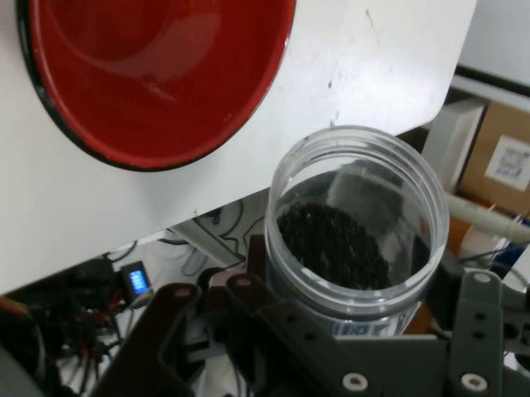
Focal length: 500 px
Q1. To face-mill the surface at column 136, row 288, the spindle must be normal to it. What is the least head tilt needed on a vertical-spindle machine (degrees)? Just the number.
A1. 37

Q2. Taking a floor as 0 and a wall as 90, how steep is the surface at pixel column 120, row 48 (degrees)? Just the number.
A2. 5

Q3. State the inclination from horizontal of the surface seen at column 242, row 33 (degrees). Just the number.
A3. 64

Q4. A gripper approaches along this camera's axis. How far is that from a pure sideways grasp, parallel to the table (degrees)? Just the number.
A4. 32

